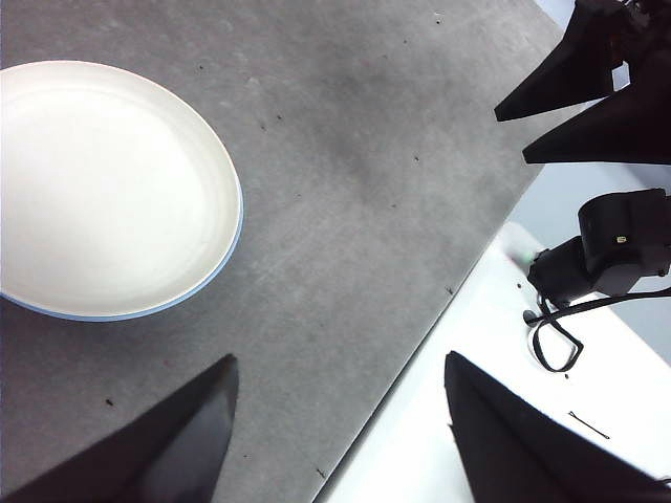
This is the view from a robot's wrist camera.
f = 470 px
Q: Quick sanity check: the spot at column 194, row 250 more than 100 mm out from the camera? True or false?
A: True
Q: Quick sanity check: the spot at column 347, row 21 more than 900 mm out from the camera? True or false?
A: False
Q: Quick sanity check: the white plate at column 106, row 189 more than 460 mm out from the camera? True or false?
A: False
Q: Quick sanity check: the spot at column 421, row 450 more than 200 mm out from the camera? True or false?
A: True
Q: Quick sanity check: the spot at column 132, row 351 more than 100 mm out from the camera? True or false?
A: True
